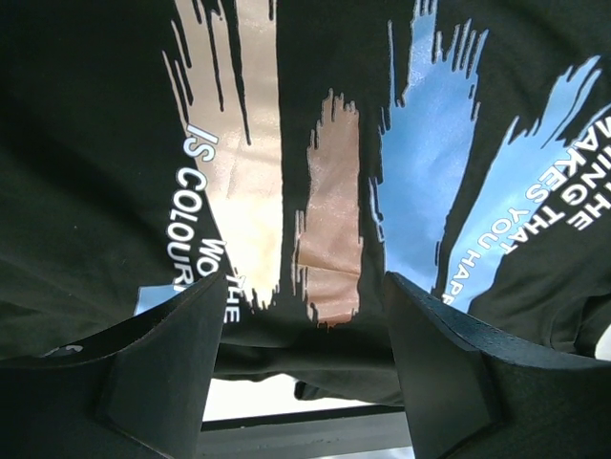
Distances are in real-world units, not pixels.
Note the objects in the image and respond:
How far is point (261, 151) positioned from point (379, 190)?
0.060 metres

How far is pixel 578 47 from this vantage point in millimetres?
144

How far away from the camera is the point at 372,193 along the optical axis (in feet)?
0.596

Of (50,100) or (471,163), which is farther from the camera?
(471,163)

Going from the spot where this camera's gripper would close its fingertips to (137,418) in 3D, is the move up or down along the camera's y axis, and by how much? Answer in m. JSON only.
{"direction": "down", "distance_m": 0.019}

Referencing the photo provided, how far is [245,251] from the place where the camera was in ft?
0.648

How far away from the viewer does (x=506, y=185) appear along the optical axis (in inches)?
7.51

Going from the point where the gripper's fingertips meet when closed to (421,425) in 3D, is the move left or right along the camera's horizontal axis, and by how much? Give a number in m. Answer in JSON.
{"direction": "right", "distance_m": 0.033}

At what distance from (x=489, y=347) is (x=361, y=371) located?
23.0cm

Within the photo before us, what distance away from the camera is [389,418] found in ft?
1.436

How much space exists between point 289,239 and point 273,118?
0.226ft

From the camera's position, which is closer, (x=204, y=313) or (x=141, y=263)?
(x=204, y=313)

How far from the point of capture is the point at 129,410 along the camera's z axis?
70mm

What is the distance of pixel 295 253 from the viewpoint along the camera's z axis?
20.4 cm

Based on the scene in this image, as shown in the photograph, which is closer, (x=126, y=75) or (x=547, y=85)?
(x=126, y=75)

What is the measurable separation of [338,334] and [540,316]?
0.163 meters

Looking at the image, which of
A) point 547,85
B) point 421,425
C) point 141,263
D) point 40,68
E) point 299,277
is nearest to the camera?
point 421,425

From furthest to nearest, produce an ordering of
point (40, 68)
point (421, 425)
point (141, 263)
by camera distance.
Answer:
point (141, 263)
point (40, 68)
point (421, 425)

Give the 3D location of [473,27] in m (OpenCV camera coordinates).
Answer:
(0.059, -0.074, 0.133)

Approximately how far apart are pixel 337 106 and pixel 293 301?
0.125m

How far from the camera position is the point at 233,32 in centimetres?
12.4

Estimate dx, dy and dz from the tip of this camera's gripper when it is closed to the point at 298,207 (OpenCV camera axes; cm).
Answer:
(-0.3, -3.0, 3.3)

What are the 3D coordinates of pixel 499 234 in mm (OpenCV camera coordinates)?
(111, 0, 216)

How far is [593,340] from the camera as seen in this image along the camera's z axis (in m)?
0.329

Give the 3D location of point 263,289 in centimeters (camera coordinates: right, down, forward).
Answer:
(-2.6, 3.1, 21.8)

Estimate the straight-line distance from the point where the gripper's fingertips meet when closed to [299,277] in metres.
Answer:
0.069

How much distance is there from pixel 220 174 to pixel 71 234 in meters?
0.071
